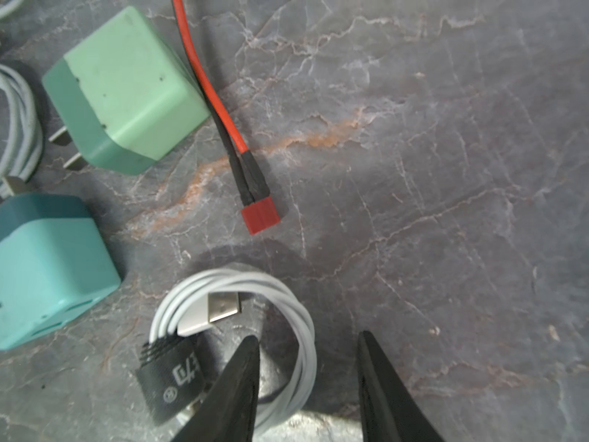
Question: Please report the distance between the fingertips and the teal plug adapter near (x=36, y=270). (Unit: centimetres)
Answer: 10.4 centimeters

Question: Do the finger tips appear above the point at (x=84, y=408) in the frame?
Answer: yes

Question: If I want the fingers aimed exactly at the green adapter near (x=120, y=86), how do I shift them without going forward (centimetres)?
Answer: 6.7 centimeters to the left, then 8.6 centimeters up

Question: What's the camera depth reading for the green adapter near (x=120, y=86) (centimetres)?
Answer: 8.8 centimeters

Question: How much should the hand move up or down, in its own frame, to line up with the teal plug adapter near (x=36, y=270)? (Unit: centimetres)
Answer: 3.0 centimeters up

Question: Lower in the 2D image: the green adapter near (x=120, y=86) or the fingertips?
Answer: the fingertips

